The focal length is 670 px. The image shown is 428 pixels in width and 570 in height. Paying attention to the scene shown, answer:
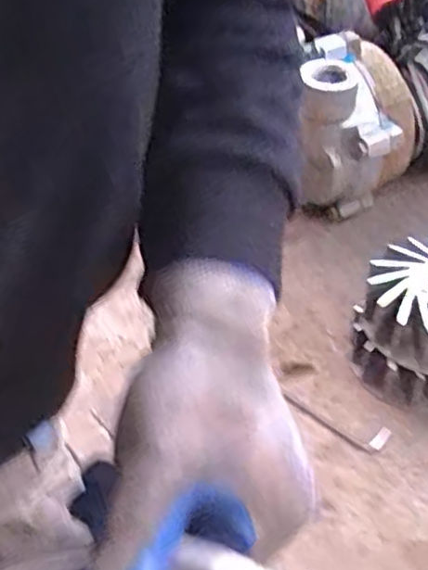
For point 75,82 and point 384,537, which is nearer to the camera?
point 75,82

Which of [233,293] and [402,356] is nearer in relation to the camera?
[233,293]

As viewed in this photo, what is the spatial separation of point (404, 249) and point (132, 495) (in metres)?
0.474

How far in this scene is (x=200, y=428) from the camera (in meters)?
0.262

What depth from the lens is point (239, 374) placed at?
11.17 inches

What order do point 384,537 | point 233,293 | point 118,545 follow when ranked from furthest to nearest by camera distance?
point 384,537
point 233,293
point 118,545

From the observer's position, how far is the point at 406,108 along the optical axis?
73.0cm

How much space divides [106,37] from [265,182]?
0.098m

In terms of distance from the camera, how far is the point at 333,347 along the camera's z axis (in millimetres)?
697

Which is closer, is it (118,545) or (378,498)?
(118,545)

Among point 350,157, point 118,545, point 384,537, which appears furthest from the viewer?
point 350,157

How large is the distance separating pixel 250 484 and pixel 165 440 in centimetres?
3.7

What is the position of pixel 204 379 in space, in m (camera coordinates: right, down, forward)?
(-0.004, 0.039, 0.276)

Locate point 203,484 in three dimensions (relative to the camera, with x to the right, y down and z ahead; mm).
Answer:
(-4, 76, 257)

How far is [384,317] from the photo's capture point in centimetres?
60.7

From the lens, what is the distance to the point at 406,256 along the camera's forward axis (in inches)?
25.20

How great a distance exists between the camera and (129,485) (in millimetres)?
249

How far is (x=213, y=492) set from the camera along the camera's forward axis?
25.7cm

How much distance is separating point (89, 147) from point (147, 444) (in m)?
0.137

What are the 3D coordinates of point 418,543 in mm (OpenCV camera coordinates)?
(170, 216, 548)

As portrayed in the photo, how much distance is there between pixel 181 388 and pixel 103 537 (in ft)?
0.202

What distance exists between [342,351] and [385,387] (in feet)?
0.201

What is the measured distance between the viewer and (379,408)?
646mm
